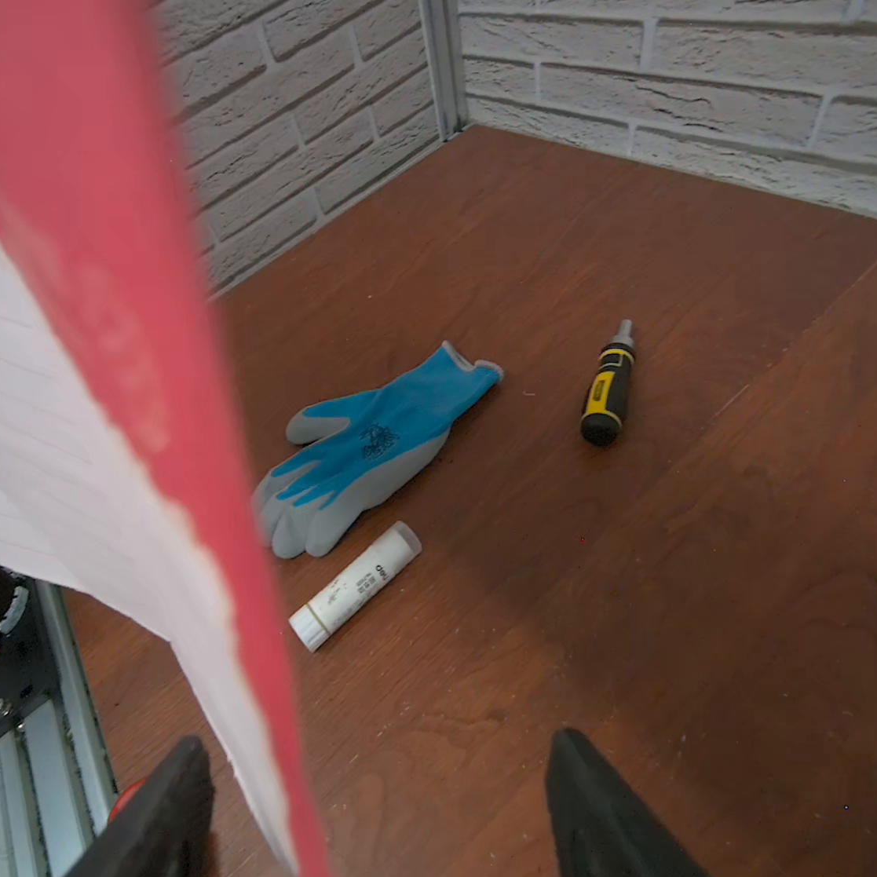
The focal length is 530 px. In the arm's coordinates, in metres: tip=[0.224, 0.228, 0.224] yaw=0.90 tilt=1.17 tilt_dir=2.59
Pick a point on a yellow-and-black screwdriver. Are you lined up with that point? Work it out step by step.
Yellow-and-black screwdriver: at (605, 414)
Where the gripper would land, going straight down: (490, 860)
Gap right in the image: about 0.114 m
Gap up in the image: about 0.232 m
Image right, in the arm's axes = (cos(yaw), sin(yaw)) = (cos(0.90), sin(0.90)) = (0.622, 0.783)
Image up, in the arm's axes = (-sin(yaw), cos(yaw)) = (-0.783, 0.622)
Move = gap right * image right + gap up * image up = 0.114 * (0.622, 0.783) + 0.232 * (-0.783, 0.622) = (-0.111, 0.234) m
Goal = tip + move = (0.224, 0.228) + (-0.111, 0.234) = (0.113, 0.462) m
Length of the move = sqrt((-0.111)^2 + 0.234^2) = 0.259 m
Lined up (within 0.02 m)? 0.259 >= 0.02, so no
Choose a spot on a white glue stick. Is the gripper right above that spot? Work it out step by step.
White glue stick: at (374, 567)
Where the gripper would land, going straight down: (490, 860)
Gap right in the image: about -0.053 m
Gap up in the image: about 0.148 m
Image right, in the arm's axes = (cos(yaw), sin(yaw)) = (cos(0.90), sin(0.90)) = (0.622, 0.783)
Image up, in the arm's axes = (-sin(yaw), cos(yaw)) = (-0.783, 0.622)
Move = gap right * image right + gap up * image up = -0.053 * (0.622, 0.783) + 0.148 * (-0.783, 0.622) = (-0.149, 0.051) m
Goal = tip + move = (0.224, 0.228) + (-0.149, 0.051) = (0.075, 0.279) m
Length of the move = sqrt((-0.149)^2 + 0.051^2) = 0.157 m
Lined up (within 0.02 m)? 0.157 >= 0.02, so no
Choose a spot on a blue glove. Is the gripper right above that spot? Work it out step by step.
Blue glove: at (380, 433)
Where the gripper would land, going straight down: (490, 860)
Gap right in the image: about -0.051 m
Gap up in the image: about 0.267 m
Image right, in the arm's axes = (cos(yaw), sin(yaw)) = (cos(0.90), sin(0.90)) = (0.622, 0.783)
Image up, in the arm's axes = (-sin(yaw), cos(yaw)) = (-0.783, 0.622)
Move = gap right * image right + gap up * image up = -0.051 * (0.622, 0.783) + 0.267 * (-0.783, 0.622) = (-0.241, 0.126) m
Goal = tip + move = (0.224, 0.228) + (-0.241, 0.126) = (-0.017, 0.354) m
Length of the move = sqrt((-0.241)^2 + 0.126^2) = 0.272 m
Lined up (within 0.02 m)? 0.272 >= 0.02, so no
